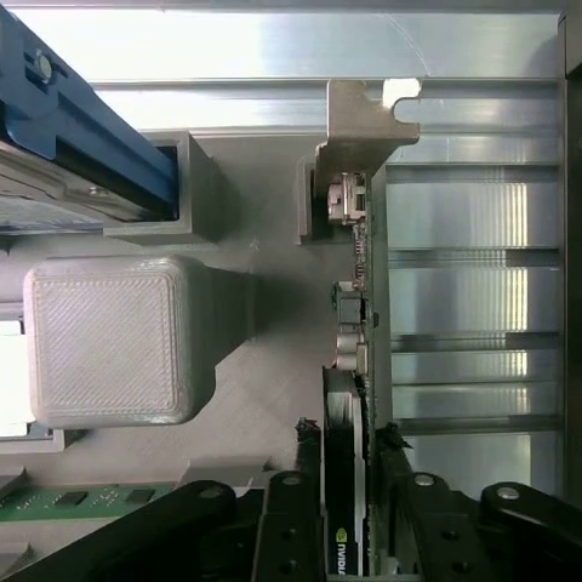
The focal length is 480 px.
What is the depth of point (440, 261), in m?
0.226
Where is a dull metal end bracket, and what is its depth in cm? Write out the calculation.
Location: (366, 132)
Endpoints: (327, 137), (417, 139)
Size in the image = √((417 - 327)² + (139 - 137)²) = 90 px
Physical size ≈ 1.9 cm
Distance from the camera = focal length × physical size / size in the image = 480 × 1.9 / 90 = 10.1 cm
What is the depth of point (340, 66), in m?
0.221
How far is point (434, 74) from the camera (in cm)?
22.2
